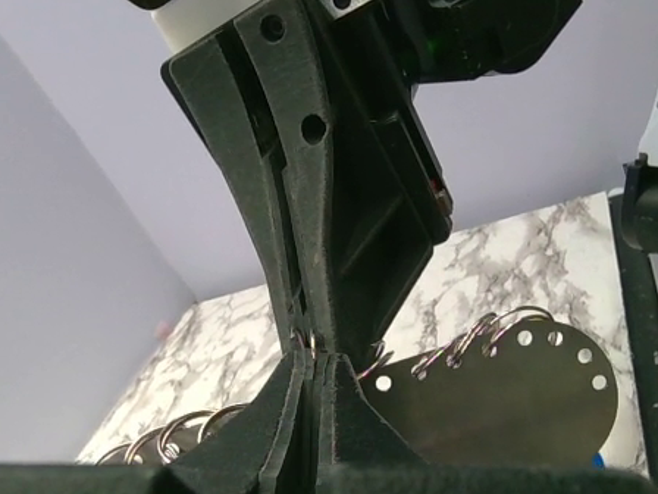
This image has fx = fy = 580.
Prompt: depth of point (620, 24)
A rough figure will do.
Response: Around 0.64 meters

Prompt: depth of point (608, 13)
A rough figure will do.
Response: Around 0.64 meters

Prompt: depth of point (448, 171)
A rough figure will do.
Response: Around 0.79 meters

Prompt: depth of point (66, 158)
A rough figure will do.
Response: Around 0.91 meters

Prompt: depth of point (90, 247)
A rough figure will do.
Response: Around 0.91 meters

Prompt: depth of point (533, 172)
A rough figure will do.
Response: Around 0.76 meters

